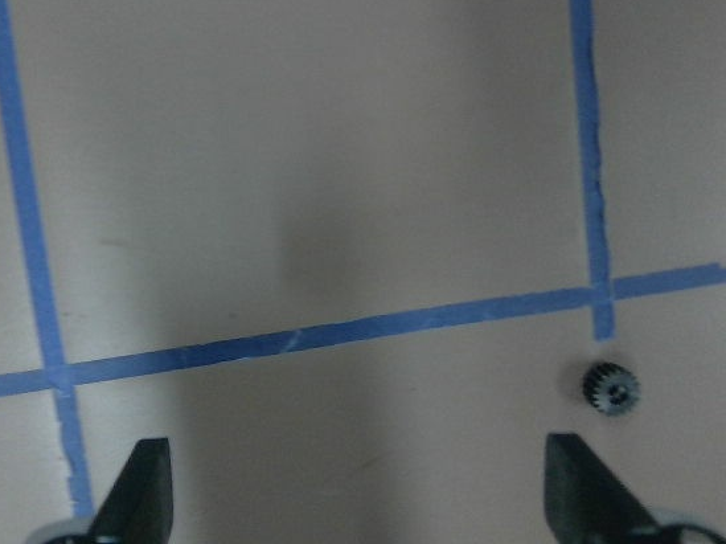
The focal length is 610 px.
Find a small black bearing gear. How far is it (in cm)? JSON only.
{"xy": [610, 385], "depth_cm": 27.3}
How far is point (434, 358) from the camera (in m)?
0.28
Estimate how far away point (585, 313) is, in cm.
27.5
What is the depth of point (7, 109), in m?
0.26
